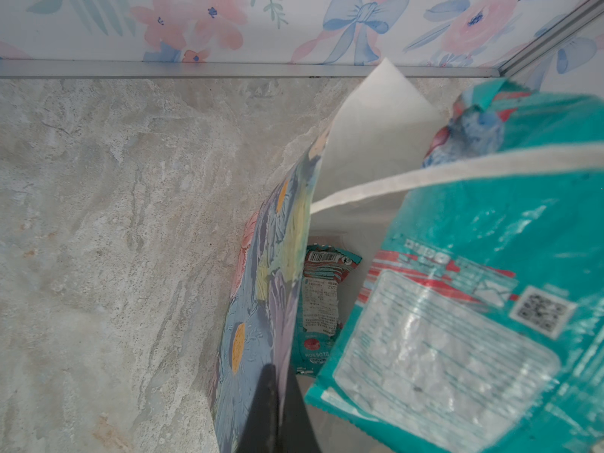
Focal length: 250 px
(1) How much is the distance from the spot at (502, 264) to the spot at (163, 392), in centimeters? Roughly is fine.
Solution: 33 cm
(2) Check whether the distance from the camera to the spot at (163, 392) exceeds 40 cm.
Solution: No
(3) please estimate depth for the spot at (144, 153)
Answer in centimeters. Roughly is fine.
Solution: 31 cm
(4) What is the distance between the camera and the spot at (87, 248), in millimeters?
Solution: 269 mm
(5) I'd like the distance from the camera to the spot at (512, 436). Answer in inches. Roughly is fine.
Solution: 4 in
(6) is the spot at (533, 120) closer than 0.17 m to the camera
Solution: Yes
